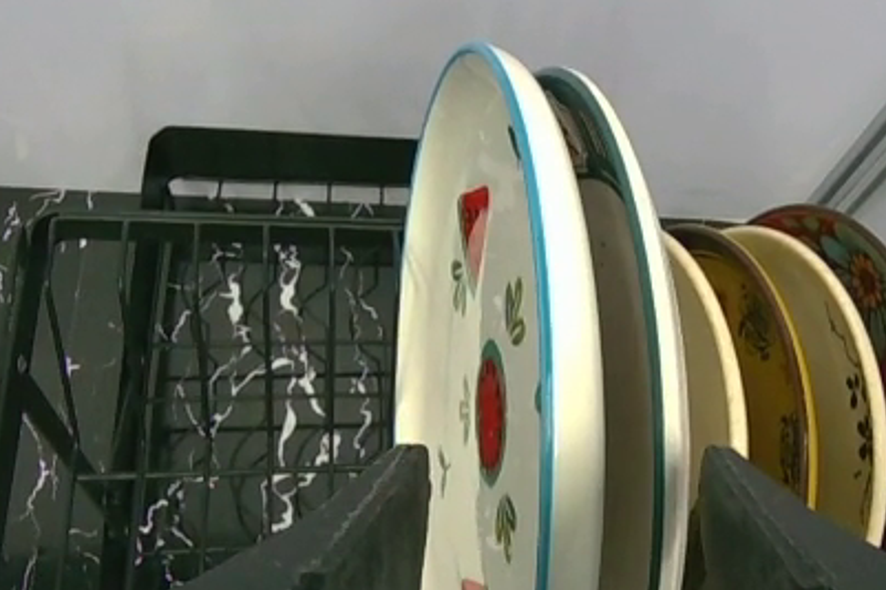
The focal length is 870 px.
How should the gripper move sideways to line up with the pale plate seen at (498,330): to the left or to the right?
left

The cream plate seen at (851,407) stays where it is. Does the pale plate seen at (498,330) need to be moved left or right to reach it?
right

